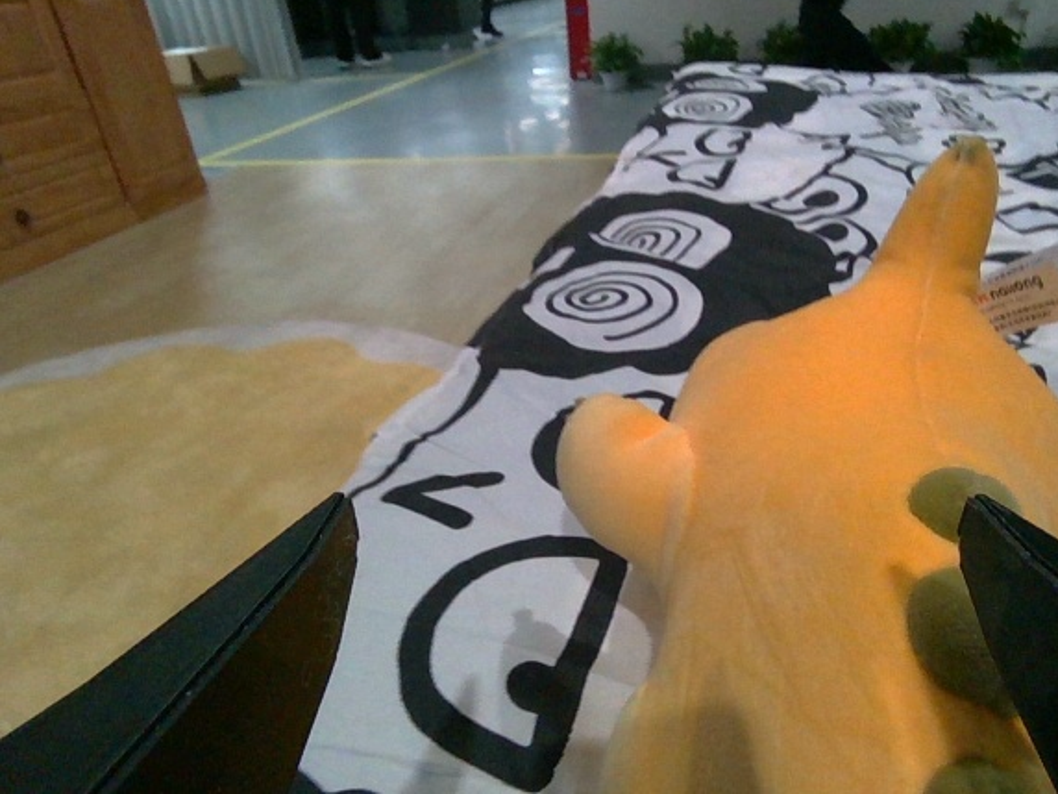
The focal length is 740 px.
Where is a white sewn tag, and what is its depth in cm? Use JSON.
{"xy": [1031, 289], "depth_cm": 24.0}
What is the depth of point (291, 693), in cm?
8.3
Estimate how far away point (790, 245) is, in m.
0.60
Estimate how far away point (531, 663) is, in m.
0.25
